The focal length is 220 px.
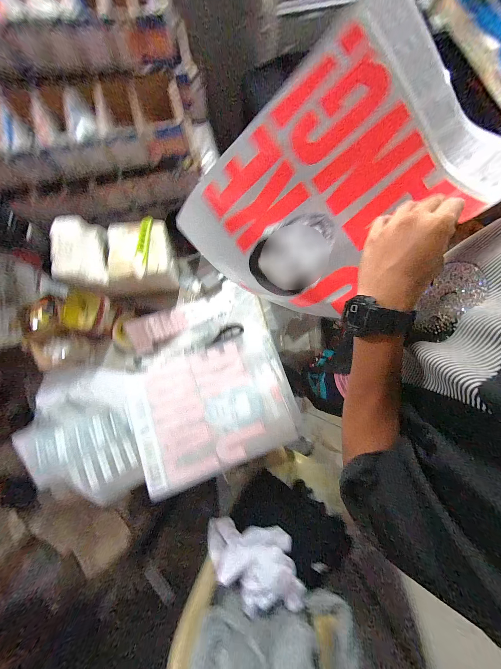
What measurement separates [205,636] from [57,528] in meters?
1.102

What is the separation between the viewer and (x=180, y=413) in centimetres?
54.4

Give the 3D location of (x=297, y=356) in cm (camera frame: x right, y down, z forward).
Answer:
(28.1, 13.4, 130.0)

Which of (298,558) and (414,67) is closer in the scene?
(414,67)

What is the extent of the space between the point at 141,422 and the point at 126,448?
0.204ft

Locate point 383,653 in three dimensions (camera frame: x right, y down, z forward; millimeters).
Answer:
(367, 878, 597)

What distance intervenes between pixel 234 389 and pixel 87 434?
358 millimetres

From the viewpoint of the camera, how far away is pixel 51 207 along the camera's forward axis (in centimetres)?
52.2

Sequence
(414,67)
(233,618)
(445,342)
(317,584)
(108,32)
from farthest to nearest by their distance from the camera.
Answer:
(317,584) > (233,618) > (108,32) > (414,67) > (445,342)

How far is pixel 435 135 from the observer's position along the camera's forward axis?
0.251 metres

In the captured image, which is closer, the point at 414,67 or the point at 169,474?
the point at 414,67

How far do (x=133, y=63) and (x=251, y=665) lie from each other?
1377 millimetres

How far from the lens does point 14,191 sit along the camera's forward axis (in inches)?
18.77

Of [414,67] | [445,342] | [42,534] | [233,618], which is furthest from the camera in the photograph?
[42,534]

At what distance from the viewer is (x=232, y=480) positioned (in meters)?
0.772

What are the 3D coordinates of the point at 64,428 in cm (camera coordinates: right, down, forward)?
(-43.8, 22.0, 50.9)

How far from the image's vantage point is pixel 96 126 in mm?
474

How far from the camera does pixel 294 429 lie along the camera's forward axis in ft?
1.744

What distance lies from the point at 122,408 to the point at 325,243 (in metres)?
0.579

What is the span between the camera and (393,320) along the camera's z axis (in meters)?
0.209

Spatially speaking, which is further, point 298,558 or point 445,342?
point 298,558

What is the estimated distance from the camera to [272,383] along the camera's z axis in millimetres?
560

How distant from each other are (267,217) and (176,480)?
579mm
